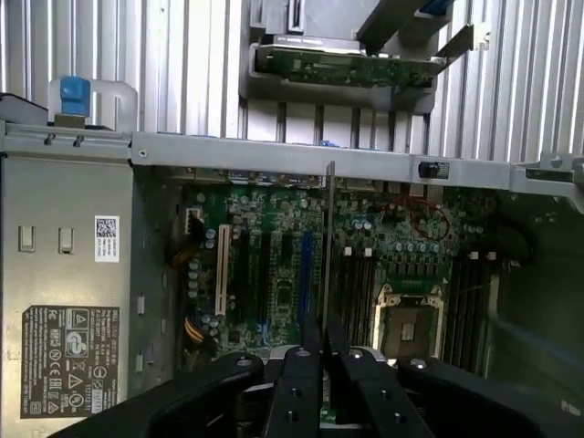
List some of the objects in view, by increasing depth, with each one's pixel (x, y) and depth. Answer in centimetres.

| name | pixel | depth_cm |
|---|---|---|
| black plastic bracket | [389, 16] | 30.6 |
| green circuit board | [294, 65] | 31.4 |
| green motherboard | [255, 274] | 36.0 |

